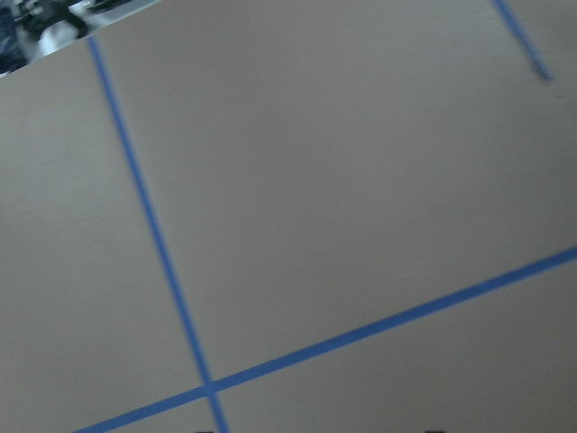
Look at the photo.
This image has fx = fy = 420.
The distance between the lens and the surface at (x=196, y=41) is 44.9 cm.
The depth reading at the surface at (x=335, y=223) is 39.9 cm.
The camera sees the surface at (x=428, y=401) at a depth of 36.5 cm.
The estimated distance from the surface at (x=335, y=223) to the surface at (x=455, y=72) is 18.5 cm.
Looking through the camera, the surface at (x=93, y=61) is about 46.5 cm away.
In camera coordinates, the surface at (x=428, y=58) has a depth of 40.7 cm.
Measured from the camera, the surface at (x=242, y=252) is 40.9 cm away.
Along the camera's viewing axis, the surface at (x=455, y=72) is 40.1 cm out.
